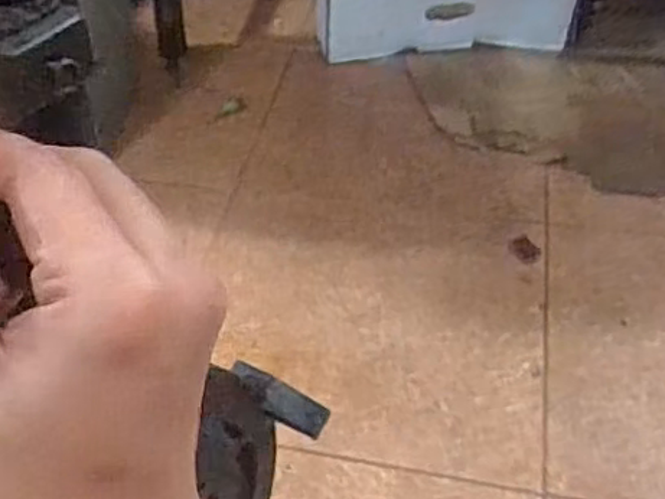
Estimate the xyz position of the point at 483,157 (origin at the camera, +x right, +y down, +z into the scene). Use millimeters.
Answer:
(198, -121, 1202)

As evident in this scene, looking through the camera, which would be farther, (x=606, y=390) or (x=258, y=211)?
(x=258, y=211)

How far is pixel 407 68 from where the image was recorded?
4.516 ft

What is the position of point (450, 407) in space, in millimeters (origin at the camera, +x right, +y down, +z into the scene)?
(115, 162, 858)

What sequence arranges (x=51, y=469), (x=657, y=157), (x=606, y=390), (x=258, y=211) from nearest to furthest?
(x=51, y=469) → (x=606, y=390) → (x=258, y=211) → (x=657, y=157)

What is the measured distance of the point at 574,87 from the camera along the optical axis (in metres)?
1.307

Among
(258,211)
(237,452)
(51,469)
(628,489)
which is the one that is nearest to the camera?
(51,469)

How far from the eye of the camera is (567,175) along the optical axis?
1.162m

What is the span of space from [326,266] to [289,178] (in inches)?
7.86

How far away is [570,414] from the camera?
85.9 cm

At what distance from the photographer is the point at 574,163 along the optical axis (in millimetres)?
1232

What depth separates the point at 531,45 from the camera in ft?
4.602

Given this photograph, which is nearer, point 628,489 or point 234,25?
point 628,489

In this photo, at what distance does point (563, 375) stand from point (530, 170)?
1.189 feet

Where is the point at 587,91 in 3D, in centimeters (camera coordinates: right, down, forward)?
(35.3, -22.0, 128.5)

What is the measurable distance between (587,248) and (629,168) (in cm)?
21.7

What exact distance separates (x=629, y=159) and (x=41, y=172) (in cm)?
112.9

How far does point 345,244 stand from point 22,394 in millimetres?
876

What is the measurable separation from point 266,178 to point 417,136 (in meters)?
0.230

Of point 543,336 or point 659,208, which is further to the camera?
point 659,208

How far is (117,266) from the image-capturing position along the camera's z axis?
0.602 feet

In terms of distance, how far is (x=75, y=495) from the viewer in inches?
7.68

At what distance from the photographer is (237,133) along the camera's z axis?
4.093ft
